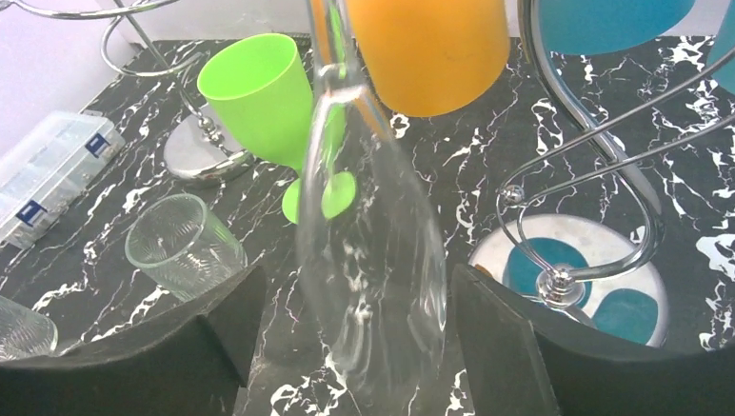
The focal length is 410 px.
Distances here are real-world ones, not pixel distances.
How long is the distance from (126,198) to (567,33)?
1.717 feet

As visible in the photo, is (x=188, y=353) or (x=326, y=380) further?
(x=326, y=380)

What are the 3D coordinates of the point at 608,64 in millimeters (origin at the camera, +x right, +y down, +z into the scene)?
(274, -163, 473)

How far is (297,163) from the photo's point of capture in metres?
0.381

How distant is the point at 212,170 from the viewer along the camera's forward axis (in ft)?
1.623

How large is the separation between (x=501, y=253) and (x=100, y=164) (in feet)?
1.788

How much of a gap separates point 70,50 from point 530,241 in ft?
2.824

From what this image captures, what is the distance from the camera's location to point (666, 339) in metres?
0.288

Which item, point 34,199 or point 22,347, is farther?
point 34,199

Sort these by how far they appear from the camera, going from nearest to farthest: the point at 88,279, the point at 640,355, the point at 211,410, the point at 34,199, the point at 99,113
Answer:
the point at 640,355 → the point at 211,410 → the point at 88,279 → the point at 34,199 → the point at 99,113

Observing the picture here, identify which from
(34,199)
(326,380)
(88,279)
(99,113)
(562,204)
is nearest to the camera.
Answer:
(326,380)

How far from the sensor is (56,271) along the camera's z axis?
0.473 m

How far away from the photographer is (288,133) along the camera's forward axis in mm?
337

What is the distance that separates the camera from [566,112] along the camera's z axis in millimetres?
189

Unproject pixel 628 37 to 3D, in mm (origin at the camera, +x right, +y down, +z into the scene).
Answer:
(130, -85, 208)

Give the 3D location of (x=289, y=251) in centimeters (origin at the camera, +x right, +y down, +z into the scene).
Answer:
(-7.8, 4.4, 41.3)

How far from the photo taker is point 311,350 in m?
0.343

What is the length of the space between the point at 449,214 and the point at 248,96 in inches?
8.23

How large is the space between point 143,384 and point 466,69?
0.203 meters

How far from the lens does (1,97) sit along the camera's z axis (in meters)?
0.673

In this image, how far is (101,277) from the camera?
1.479ft

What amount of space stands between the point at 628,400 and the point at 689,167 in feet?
1.343

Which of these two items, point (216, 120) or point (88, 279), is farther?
point (216, 120)
